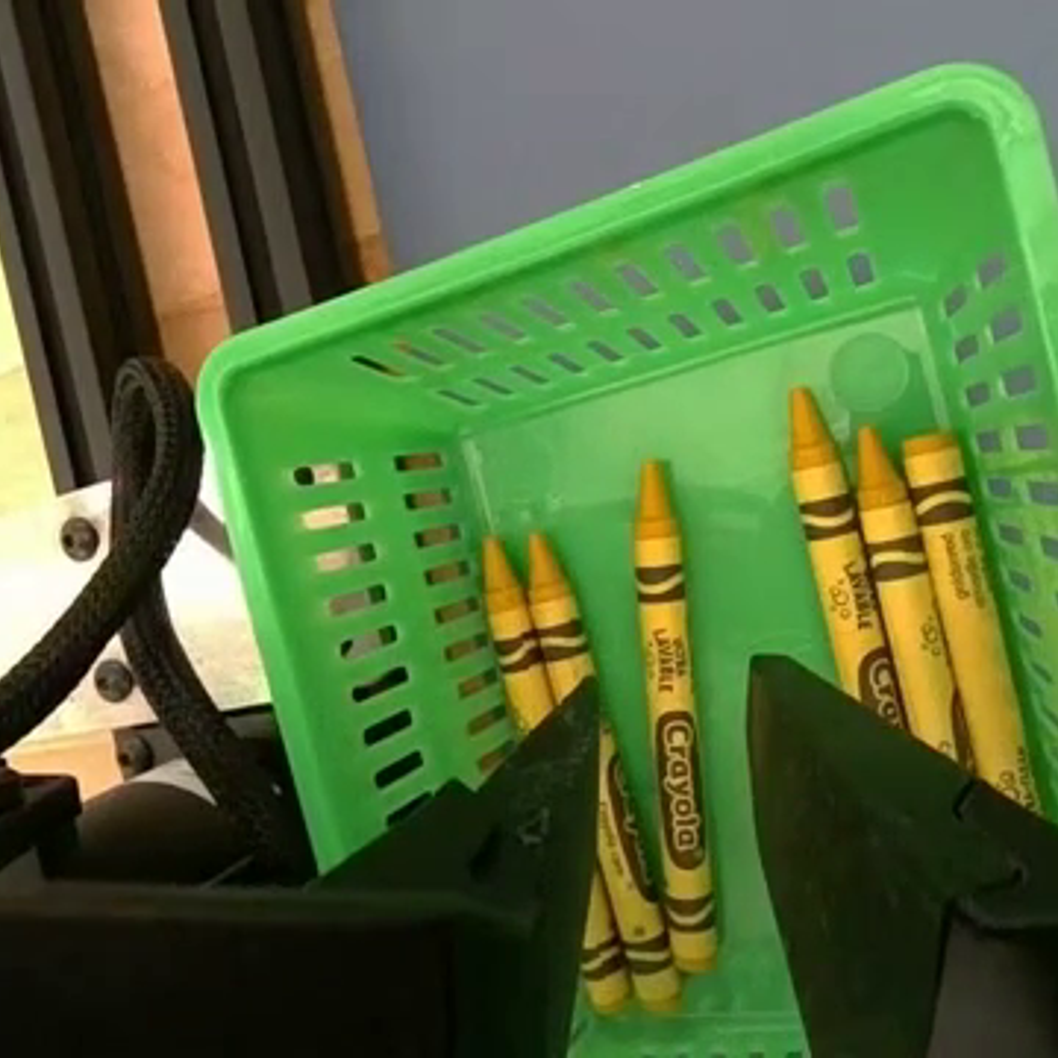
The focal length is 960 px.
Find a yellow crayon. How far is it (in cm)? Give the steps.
Location: (653, 533)
Opposite edges: (650, 462), (696, 971)
Size in pixels = sqrt((696 - 650)**2 + (971 - 462)**2) = 511 px
Actual size ~ 9.1 cm
Distance = focal length * actual size / size in pixels = 960 * 9.1 / 511 = 17.1 cm
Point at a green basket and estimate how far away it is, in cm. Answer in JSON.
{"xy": [841, 263], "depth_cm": 13.5}
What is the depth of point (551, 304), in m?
0.131
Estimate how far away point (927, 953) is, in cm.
6.3
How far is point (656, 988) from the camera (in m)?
0.171
